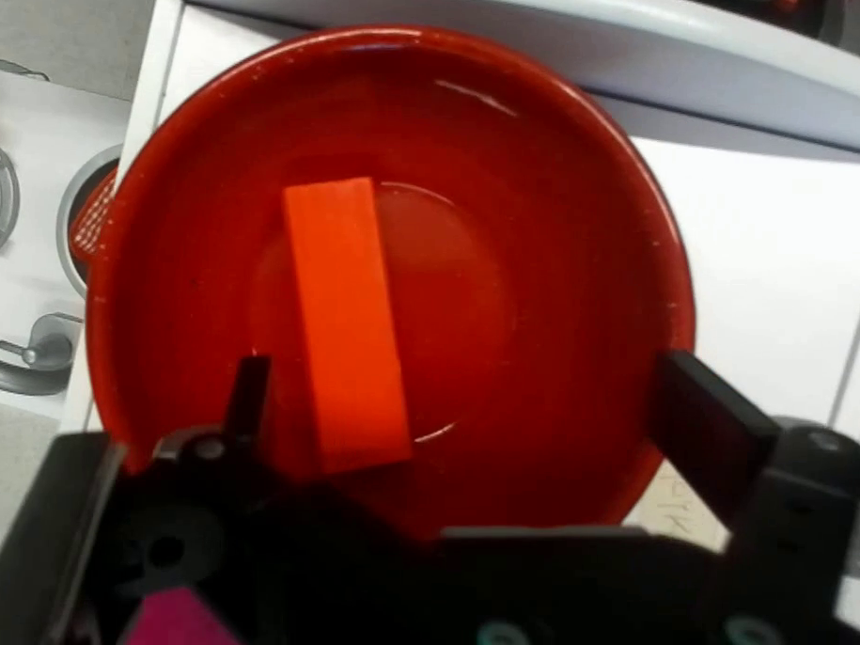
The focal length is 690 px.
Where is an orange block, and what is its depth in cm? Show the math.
Pixel: (349, 326)
Edges: (326, 182), (368, 467)
Size in pixels = √((368 - 326)² + (467 - 182)²) = 288 px
Physical size ≈ 9.0 cm
Depth = focal length × physical size / size in pixels = 690 × 9.0 / 288 = 21.6 cm
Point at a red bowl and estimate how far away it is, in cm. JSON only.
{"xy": [548, 249], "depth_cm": 20.5}
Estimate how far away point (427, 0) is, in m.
0.189
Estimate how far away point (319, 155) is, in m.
0.220
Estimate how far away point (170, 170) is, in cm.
19.2
